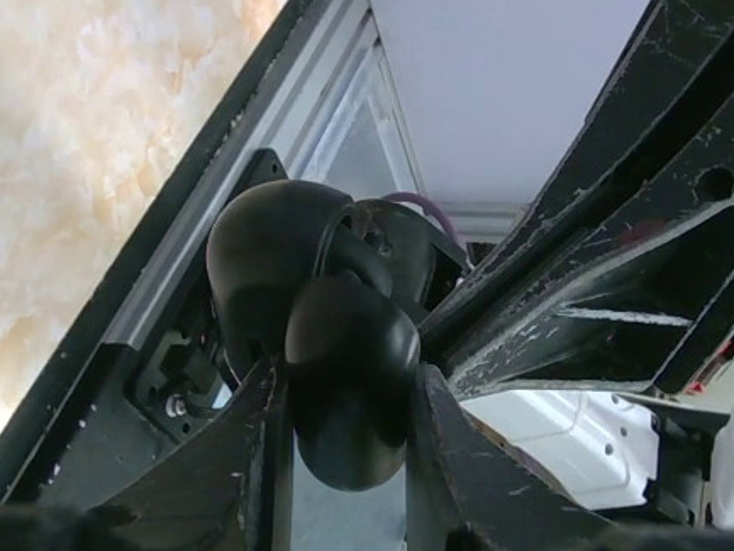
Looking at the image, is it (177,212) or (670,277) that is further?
(177,212)

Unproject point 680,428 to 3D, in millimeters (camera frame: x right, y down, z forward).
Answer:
(200, 97, 470)

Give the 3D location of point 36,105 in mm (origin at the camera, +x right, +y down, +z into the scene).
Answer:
(-152, -78, 332)

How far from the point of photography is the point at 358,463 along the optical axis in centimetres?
13.0

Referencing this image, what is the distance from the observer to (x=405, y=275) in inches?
15.39

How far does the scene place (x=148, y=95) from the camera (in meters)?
0.40

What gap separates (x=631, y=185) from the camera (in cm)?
17.9

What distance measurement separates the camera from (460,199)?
2.656ft

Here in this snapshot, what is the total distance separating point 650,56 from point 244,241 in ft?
0.39

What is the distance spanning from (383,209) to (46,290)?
0.582ft

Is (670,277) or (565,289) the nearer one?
(565,289)

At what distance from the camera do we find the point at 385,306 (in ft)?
0.40

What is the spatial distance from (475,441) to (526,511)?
2.4 centimetres

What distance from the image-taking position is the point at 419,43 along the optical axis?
666 mm

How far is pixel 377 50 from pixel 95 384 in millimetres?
417

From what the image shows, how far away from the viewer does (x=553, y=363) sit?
194mm

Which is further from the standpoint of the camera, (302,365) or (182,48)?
(182,48)

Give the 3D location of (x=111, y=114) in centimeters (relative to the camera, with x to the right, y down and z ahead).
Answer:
(-13.2, -8.3, 37.6)

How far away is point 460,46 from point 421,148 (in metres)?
0.14

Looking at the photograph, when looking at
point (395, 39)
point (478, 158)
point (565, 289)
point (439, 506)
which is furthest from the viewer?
point (478, 158)

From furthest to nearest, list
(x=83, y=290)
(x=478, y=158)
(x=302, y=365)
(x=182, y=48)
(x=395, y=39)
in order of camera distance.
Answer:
1. (x=478, y=158)
2. (x=395, y=39)
3. (x=182, y=48)
4. (x=83, y=290)
5. (x=302, y=365)

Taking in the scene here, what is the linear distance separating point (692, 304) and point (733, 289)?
11mm

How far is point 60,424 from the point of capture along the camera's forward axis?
363 mm
